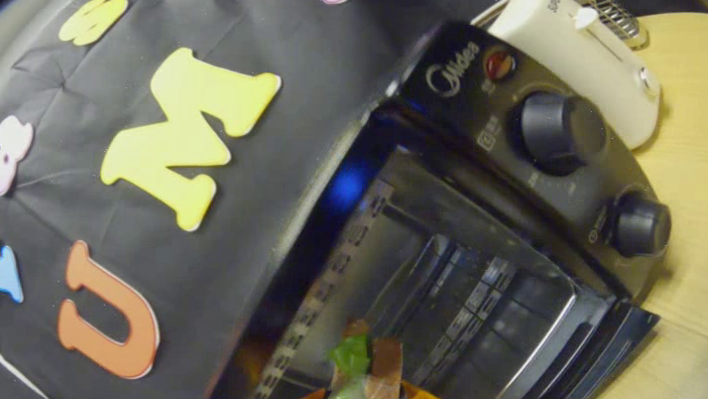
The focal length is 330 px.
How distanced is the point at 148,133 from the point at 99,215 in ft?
0.740

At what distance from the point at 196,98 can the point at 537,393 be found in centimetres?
68.6

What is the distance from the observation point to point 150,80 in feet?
1.772

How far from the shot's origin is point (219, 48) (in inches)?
21.40

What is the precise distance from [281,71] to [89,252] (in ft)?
1.926

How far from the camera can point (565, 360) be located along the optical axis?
0.130m

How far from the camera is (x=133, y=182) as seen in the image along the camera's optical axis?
1.771ft

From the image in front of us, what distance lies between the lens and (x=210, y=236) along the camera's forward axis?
1.777 ft

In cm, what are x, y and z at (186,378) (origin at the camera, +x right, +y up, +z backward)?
(-37.0, -41.8, -51.6)

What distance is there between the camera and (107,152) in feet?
1.752

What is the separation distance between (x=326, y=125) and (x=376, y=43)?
0.212m

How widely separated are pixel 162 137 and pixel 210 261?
0.986 ft

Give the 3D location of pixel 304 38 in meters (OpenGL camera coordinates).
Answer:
(-0.090, 0.360, -0.539)

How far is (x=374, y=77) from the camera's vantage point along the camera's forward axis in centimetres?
53.9

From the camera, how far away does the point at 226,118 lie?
54.5cm

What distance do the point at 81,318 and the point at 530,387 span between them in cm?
84.6

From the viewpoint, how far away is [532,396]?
0.433 ft

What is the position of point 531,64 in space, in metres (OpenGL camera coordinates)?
(0.067, 0.064, -0.100)
